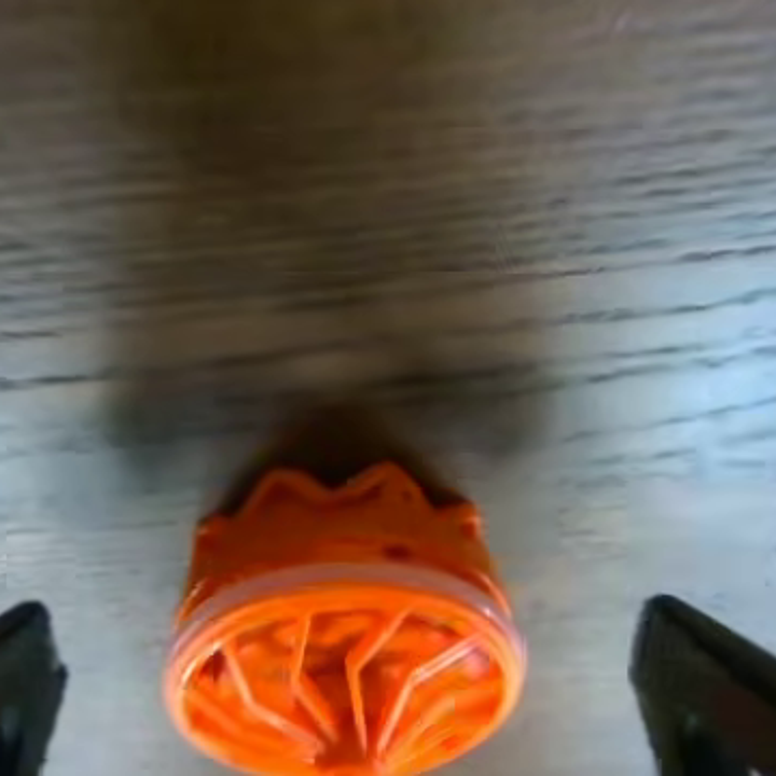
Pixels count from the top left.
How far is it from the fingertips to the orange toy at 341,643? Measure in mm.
6 mm
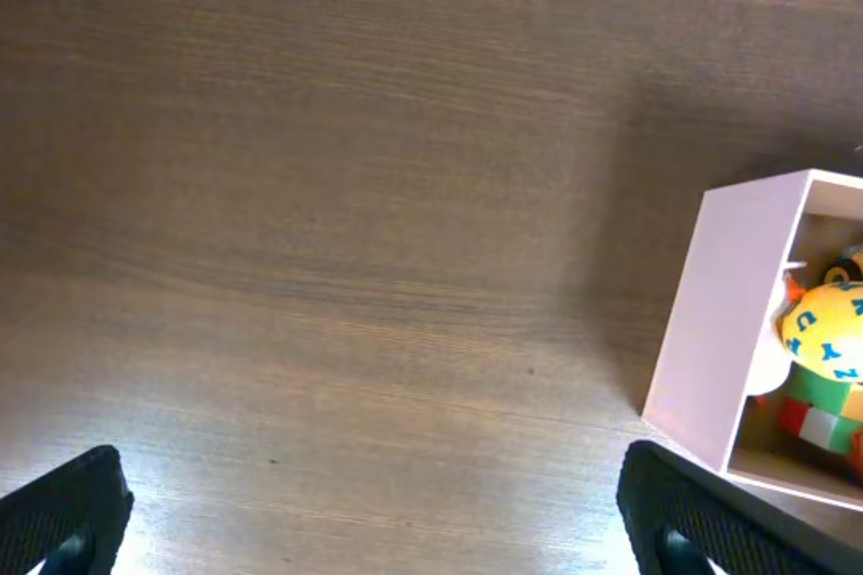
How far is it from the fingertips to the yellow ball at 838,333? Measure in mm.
359 mm
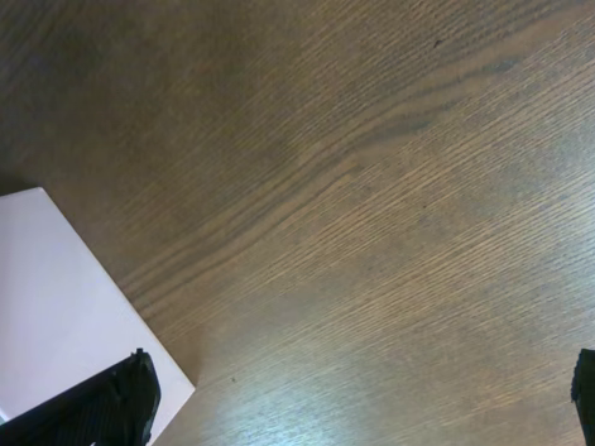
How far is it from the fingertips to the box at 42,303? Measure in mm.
248 mm
